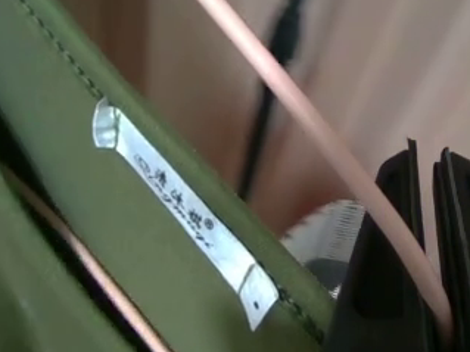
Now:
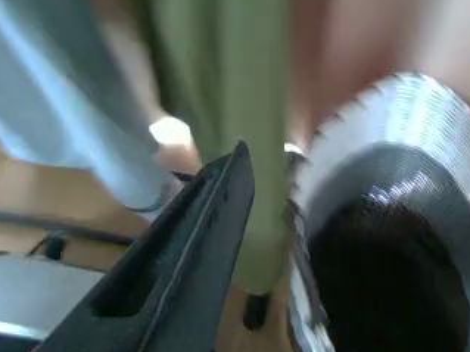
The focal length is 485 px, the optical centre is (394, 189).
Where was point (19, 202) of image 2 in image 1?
out of view
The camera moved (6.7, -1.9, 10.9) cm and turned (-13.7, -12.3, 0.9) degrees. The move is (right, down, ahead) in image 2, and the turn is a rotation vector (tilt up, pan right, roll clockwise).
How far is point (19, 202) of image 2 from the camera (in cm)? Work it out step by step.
Match in image 1: out of view, so can't triangulate
Depth by eye ≈ 98.5 cm
